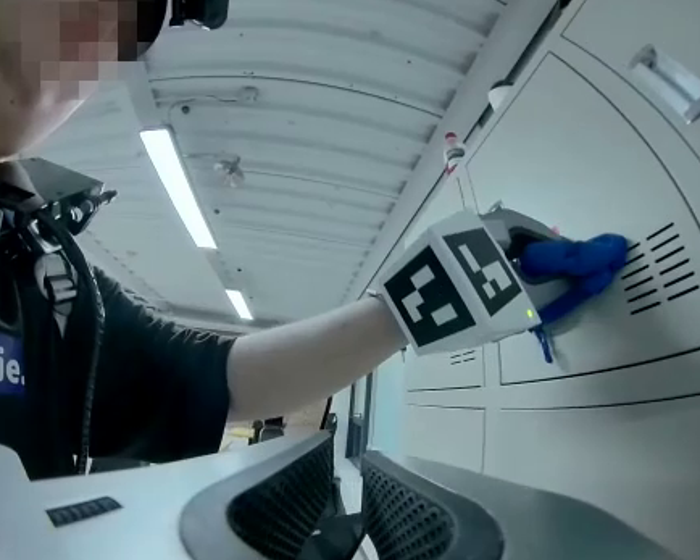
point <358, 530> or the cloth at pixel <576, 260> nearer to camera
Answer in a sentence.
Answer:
Comparing how far point <358, 530> and the cloth at pixel <576, 260> are from the camera, the nearer is the cloth at pixel <576, 260>.
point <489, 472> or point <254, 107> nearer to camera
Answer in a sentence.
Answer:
Comparing how far point <489, 472> and point <254, 107> are from the camera, the nearer is point <489, 472>.
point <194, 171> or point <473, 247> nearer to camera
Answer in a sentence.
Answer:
Comparing how far point <194, 171> and point <473, 247> are from the camera, the nearer is point <473, 247>.
